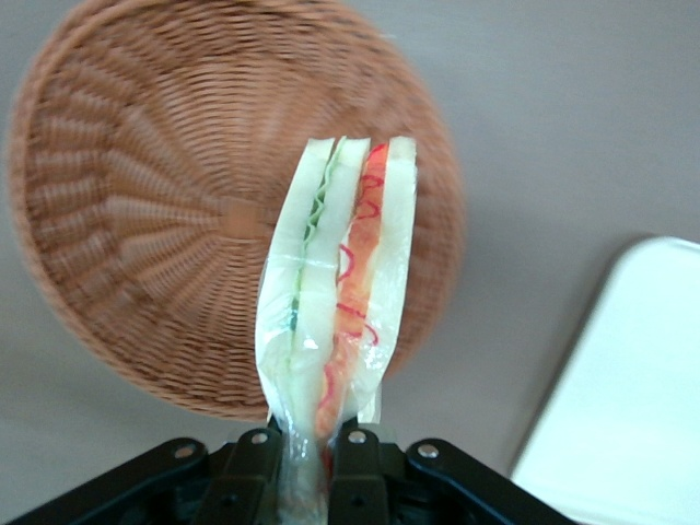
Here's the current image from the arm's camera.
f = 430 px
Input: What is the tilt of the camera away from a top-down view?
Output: 19 deg.
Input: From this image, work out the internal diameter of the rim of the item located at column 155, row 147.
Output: 28 cm.
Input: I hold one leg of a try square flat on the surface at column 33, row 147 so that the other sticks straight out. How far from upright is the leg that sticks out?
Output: 61 deg.
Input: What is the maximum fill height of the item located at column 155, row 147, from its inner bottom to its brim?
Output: 4 cm.
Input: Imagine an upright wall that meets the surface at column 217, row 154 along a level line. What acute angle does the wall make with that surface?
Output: 87 deg.
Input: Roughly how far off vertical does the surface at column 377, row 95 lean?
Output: 26 deg.
